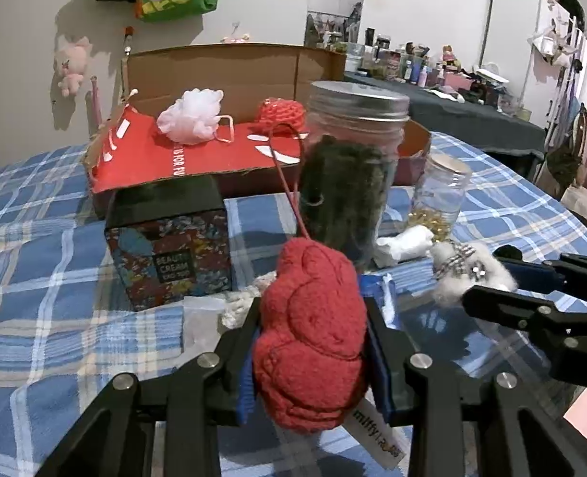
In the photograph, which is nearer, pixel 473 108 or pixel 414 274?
pixel 414 274

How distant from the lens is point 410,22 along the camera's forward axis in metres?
1.234

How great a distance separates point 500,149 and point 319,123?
1.387 metres

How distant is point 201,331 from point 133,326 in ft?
0.155

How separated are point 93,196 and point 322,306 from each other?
0.220m

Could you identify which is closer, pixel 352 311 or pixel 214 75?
pixel 352 311

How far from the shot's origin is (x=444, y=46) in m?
1.372

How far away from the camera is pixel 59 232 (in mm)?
206

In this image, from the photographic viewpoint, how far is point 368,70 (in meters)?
1.183

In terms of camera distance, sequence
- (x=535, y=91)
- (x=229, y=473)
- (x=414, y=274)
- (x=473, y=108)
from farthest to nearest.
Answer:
1. (x=535, y=91)
2. (x=473, y=108)
3. (x=414, y=274)
4. (x=229, y=473)

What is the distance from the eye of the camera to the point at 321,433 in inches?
4.67

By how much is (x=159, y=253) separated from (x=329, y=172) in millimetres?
104

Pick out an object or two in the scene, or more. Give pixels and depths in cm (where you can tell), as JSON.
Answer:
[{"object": "red knitted soft toy", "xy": [310, 335], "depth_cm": 8.5}, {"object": "white mesh bath pouf", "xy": [192, 115]}, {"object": "red crocheted ball", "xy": [281, 115], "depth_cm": 41.0}]

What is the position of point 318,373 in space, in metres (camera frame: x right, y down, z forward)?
(0.007, 0.039, 0.080)

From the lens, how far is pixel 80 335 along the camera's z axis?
141mm

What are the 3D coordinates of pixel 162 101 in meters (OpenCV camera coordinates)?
(-0.211, -0.214, 0.399)

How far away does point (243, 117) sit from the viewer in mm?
466

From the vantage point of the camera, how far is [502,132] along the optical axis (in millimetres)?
1033
